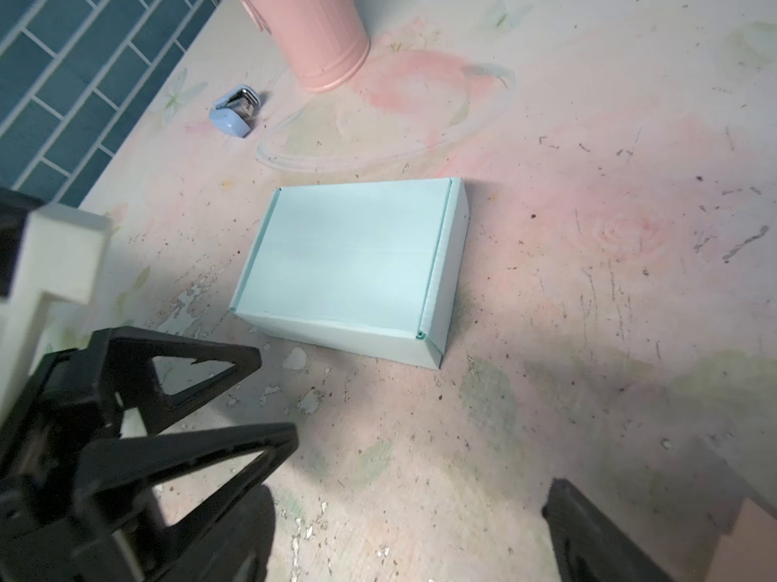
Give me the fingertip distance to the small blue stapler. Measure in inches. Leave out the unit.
16.7
